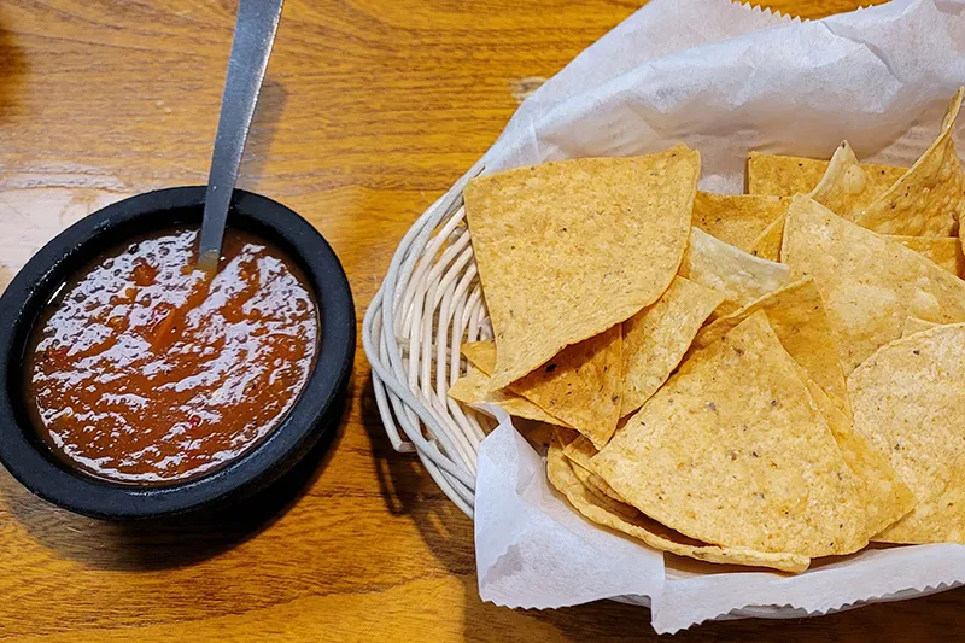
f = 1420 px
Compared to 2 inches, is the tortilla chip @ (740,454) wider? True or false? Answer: true
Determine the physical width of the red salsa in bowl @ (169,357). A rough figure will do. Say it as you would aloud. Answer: four inches
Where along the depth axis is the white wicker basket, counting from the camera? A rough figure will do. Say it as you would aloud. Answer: nineteen inches
